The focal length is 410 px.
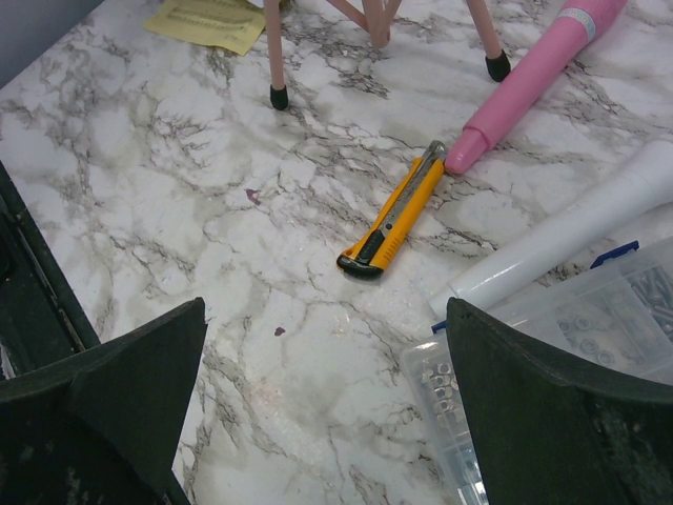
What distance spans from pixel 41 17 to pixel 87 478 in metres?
0.829

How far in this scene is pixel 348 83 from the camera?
44.5 cm

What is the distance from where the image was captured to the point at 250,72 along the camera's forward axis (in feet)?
1.630

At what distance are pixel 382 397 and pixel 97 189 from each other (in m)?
0.414

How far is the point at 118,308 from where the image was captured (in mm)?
413

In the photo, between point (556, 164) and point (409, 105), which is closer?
point (556, 164)

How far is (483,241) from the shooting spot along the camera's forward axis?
0.337m

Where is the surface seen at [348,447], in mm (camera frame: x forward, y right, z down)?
(304, 7, 142)

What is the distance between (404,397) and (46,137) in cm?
58.5

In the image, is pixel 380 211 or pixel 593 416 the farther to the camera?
pixel 380 211

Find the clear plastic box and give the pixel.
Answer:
[585,322]

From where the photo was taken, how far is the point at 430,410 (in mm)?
297

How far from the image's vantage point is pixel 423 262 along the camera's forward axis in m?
0.344

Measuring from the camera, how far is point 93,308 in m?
0.422

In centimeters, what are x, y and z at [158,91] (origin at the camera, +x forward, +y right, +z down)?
(53.3, -23.7, -21.5)

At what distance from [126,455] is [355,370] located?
243 mm

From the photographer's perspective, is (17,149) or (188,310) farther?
(17,149)

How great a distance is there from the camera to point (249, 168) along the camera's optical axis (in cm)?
43.6
